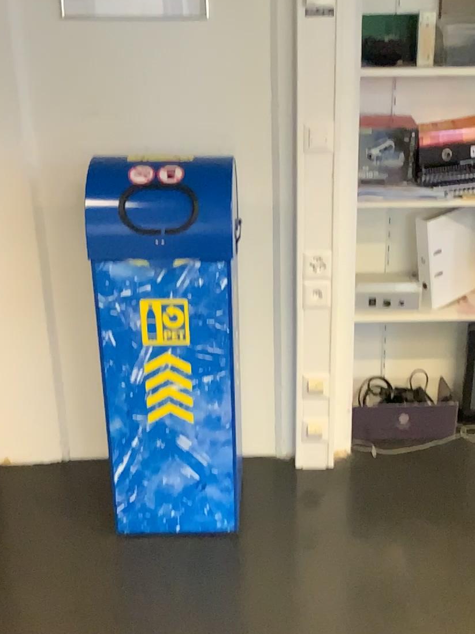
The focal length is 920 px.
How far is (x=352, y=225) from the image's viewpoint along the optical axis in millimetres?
3241

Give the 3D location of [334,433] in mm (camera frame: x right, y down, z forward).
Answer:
(325, 389, 3054)

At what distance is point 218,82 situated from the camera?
2746 millimetres

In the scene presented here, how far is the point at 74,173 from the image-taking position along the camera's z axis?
284cm

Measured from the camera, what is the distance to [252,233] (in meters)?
2.91

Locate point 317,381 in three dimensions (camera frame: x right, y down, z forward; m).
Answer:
(0.26, 0.21, 2.97)

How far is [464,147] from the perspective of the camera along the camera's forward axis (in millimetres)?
2934

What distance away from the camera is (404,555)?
2595 millimetres

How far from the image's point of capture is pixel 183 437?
102 inches

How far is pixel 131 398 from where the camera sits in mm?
2568

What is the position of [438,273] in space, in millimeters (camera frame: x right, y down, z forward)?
(688, -150, 3126)

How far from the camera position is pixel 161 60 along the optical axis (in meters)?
2.72

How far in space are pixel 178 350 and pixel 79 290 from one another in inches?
24.4

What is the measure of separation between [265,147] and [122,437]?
0.96m
